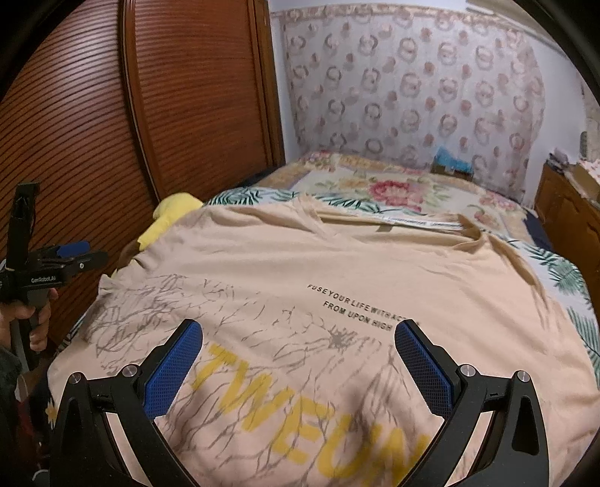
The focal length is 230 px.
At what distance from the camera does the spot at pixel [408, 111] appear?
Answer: 138.7cm
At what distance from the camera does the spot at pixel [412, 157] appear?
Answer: 159.0cm
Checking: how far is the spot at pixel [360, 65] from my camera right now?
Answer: 132.1cm
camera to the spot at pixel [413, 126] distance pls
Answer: 143.8cm
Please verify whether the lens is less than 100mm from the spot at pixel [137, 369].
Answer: yes
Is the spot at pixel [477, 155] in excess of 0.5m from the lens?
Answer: yes
